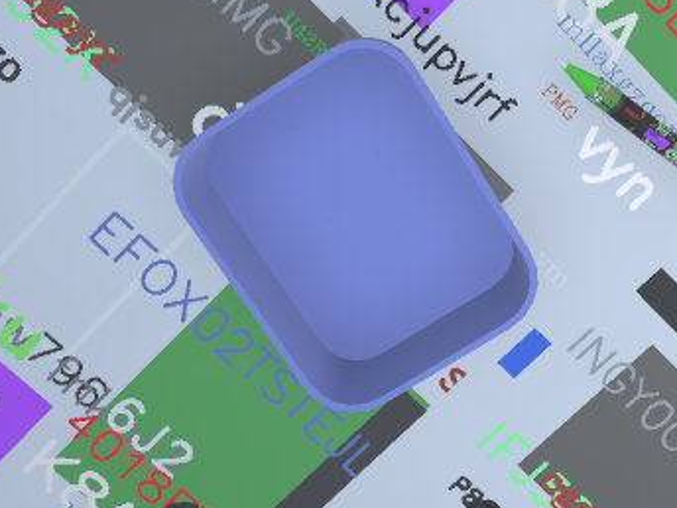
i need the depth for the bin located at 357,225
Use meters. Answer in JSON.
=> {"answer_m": 0.429}
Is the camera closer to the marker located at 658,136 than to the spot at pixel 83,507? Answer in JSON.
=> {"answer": true}
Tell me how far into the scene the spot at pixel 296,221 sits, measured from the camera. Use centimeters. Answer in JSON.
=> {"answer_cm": 43.0}
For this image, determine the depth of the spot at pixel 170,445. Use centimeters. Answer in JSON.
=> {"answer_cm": 47.1}
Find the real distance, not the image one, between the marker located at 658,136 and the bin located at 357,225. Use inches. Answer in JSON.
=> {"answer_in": 6.1}
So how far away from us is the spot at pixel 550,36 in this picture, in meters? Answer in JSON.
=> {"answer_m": 0.400}
